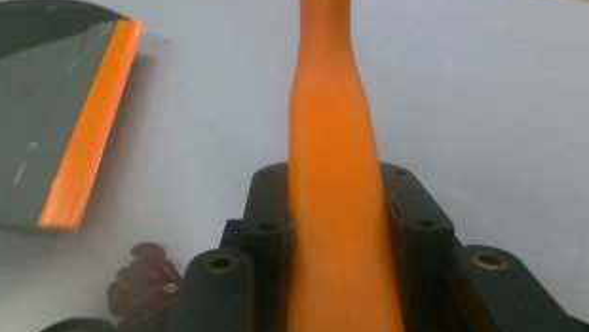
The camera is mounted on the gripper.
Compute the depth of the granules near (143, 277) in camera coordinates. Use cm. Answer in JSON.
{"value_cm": 18.3}
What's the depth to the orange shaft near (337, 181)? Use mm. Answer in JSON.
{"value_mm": 92}
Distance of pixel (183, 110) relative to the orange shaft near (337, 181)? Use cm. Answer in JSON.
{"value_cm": 19.3}
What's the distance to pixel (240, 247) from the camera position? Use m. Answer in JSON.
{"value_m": 0.077}
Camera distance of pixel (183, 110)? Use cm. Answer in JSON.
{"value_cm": 26.3}
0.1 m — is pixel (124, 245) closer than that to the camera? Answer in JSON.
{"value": false}
